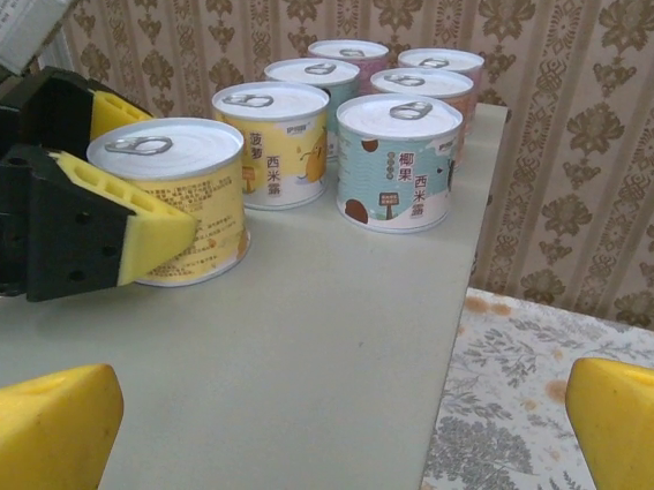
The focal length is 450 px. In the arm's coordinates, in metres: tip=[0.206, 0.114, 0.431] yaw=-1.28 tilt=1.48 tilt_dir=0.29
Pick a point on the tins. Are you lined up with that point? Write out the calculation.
Tins: pixel (386, 163)
Where the gripper would land, going straight down: below the picture
Gap right in the picture ≈ 0.028 m
Gap up in the picture ≈ 0.166 m
Picture right, in the arm's axes = (cos(yaw), sin(yaw)) = (cos(-1.28), sin(-1.28)) = (0.287, -0.958)
Picture up, in the arm's axes = (-sin(yaw), cos(yaw)) = (0.958, 0.287)
Move = gap right × picture right + gap up × picture up = 0.028 × (0.287, -0.958) + 0.166 × (0.958, 0.287) = (0.167, 0.021) m
Target = tip + move = (0.206, 0.114) + (0.167, 0.021) = (0.373, 0.135) m
Length of the move = √(0.167² + 0.021²) = 0.168 m
Lined up (within 0.02 m)? 0.168 ≥ 0.02, so no
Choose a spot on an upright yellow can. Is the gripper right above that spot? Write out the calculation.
Upright yellow can: pixel (204, 213)
Where the gripper would land, going straight down: below the picture
Gap right in the picture ≈ -0.063 m
Gap up in the picture ≈ 0.121 m
Picture right, in the arm's axes = (cos(yaw), sin(yaw)) = (cos(-1.28), sin(-1.28)) = (0.287, -0.958)
Picture up, in the arm's axes = (-sin(yaw), cos(yaw)) = (0.958, 0.287)
Move = gap right × picture right + gap up × picture up = -0.063 × (0.287, -0.958) + 0.121 × (0.958, 0.287) = (0.098, 0.095) m
Target = tip + move = (0.206, 0.114) + (0.098, 0.095) = (0.304, 0.209) m
Length of the move = √(0.098² + 0.095²) = 0.136 m
Lined up (within 0.02 m)? 0.136 ≥ 0.02, so no
